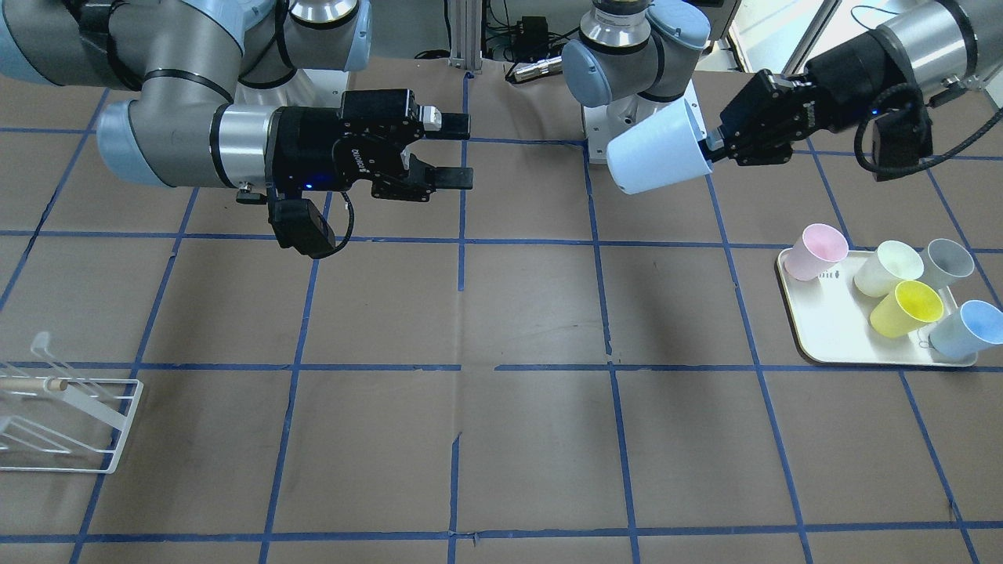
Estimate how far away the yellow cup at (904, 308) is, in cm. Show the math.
Edge pixels: (895, 286), (912, 329)
Actual size ≈ 7.0 cm
Size in pixels = √((912 − 895)² + (329 − 286)²) = 46 px
Focal length ≈ 550 px
Distance = focal length × actual size ÷ size in pixels = 550 × 7.0 ÷ 46 = 83.7 cm
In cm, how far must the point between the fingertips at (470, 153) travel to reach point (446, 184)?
5.2
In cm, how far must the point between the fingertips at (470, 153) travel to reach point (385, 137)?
7.9
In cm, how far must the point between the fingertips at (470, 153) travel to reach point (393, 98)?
9.4
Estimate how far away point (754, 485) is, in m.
0.787
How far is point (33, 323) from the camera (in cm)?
85.9
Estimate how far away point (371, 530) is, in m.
0.733
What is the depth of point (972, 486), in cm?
80.0
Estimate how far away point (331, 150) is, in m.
0.470
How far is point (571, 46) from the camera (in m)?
0.905
